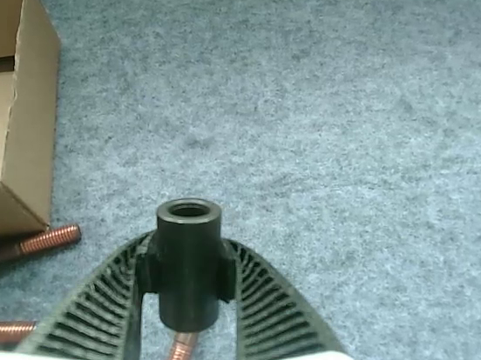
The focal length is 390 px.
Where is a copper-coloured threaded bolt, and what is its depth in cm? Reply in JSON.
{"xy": [186, 341], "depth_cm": 16.8}
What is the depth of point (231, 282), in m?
0.113
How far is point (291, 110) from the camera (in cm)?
23.8
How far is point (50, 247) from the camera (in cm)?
19.6
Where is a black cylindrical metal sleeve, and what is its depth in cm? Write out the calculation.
Position in the image: (187, 238)
Endpoints: (159, 265), (218, 265)
Apparent size = 218 - 159 = 59 px
Real size: about 1.7 cm
Distance = focal length * real size / apparent size = 390 * 1.7 / 59 = 11.2 cm
